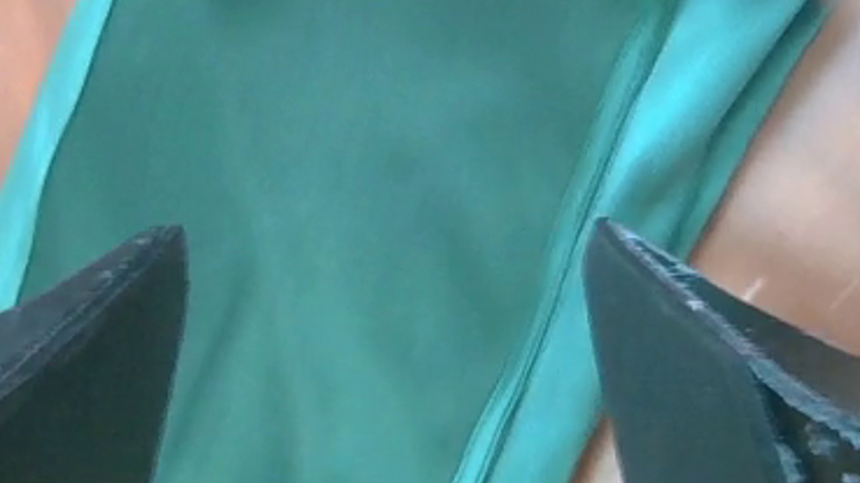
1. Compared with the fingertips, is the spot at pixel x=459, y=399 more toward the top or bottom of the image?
Bottom.
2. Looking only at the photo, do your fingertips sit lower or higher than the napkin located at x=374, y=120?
Lower.
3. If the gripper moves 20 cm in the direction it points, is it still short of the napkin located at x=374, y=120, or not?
No.
